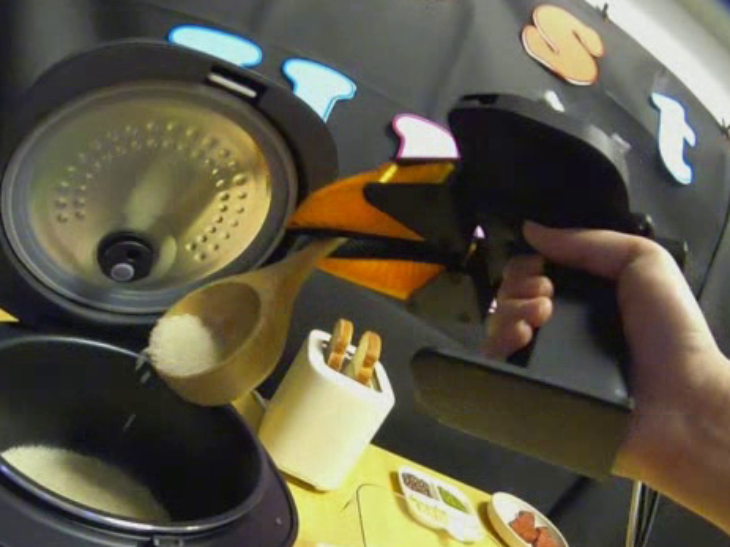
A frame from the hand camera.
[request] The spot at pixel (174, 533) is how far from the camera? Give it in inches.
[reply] 7.3
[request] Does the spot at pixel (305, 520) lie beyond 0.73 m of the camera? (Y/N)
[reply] N
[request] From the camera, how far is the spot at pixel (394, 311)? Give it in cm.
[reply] 92.2
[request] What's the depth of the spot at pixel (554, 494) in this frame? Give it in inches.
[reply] 38.5
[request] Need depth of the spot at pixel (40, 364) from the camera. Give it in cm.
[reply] 28.7
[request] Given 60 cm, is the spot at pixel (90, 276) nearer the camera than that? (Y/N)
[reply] Y
